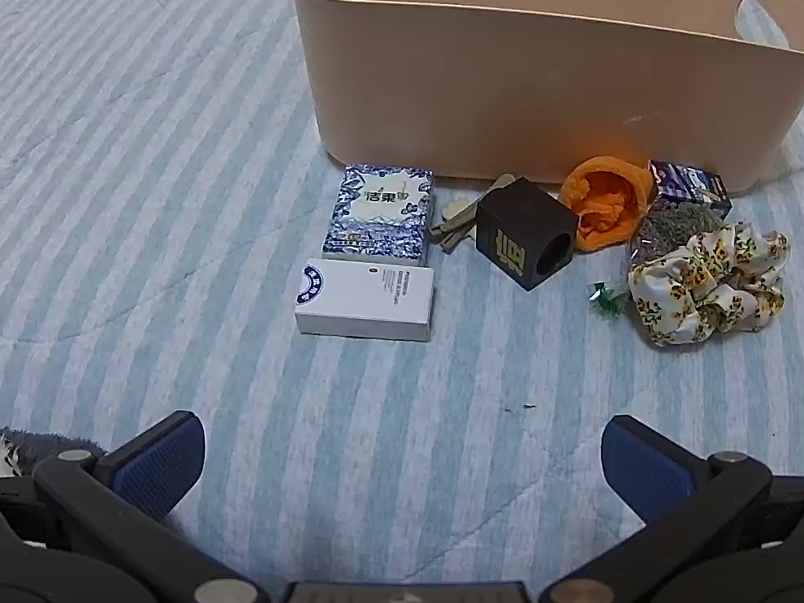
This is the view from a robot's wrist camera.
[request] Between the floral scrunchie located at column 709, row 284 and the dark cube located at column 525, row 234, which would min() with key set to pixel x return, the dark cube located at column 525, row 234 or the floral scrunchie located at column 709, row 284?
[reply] the dark cube
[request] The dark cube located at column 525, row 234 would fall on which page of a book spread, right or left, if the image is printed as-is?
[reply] right
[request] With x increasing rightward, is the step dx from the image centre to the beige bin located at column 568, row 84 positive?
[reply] yes
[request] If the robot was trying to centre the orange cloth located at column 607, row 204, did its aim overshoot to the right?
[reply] no
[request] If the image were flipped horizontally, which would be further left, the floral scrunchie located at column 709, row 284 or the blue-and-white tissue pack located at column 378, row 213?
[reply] the floral scrunchie
